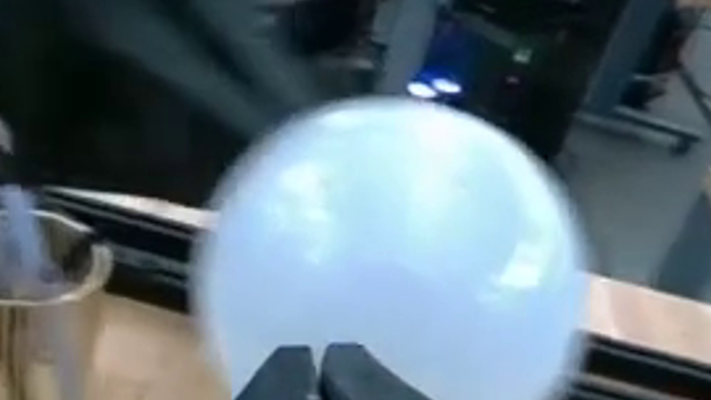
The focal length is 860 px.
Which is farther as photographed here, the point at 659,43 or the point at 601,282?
the point at 659,43

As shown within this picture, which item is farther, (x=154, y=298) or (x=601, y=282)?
(x=601, y=282)

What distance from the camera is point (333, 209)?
0.435 ft

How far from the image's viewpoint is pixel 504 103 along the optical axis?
243.5 cm

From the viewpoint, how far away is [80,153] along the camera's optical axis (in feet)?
0.598

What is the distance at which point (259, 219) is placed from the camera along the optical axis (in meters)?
0.130

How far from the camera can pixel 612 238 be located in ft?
7.942

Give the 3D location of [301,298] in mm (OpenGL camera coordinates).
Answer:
(-8, -15, -126)

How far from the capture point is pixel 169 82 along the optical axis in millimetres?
163

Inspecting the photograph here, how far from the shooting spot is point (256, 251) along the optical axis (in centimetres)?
12.8

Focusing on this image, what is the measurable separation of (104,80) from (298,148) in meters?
0.055

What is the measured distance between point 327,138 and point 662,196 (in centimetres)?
274.9

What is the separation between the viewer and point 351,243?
13.0 centimetres

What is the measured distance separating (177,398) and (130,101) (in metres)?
0.334

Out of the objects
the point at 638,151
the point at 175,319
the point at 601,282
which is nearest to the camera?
the point at 175,319

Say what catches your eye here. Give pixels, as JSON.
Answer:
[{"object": "globe", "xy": [298, 317]}, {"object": "bulb", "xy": [393, 277]}]

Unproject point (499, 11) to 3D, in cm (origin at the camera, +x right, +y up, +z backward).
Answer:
(38.1, 51.5, -245.2)

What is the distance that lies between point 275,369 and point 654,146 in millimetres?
3182
